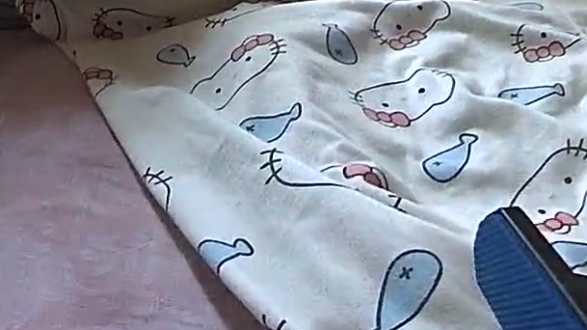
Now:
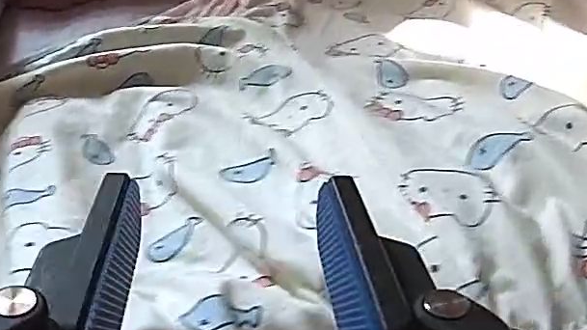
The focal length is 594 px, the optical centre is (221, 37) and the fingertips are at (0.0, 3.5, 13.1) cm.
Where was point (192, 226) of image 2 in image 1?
[469, 143]
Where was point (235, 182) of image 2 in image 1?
[516, 103]
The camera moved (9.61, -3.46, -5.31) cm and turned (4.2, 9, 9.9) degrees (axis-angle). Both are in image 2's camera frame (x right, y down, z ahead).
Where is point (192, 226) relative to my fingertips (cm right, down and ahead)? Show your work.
Match in image 1: (469, 143)
Lens distortion: too large to triangulate
Estimated depth ≈ 26.5 cm
Right of the camera ≈ -1.3 cm
Down from the camera ≈ 8.7 cm
Offset = (right, down, depth) - fingertips = (-1.3, 8.7, 26.5) - (0.0, 3.5, 13.1) = (-1.3, 5.2, 13.4) cm
Would the fingertips close on that exact spot? no
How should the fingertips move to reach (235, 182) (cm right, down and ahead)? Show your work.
Match in image 1: (516, 103)
Lens distortion: too large to triangulate
Estimated depth ≈ 28.8 cm
Right of the camera ≈ 0.7 cm
Down from the camera ≈ 7.2 cm
Offset = (right, down, depth) - fingertips = (0.7, 7.2, 28.8) - (0.0, 3.5, 13.1) = (0.7, 3.7, 15.7) cm
Would the fingertips close on that exact spot? no
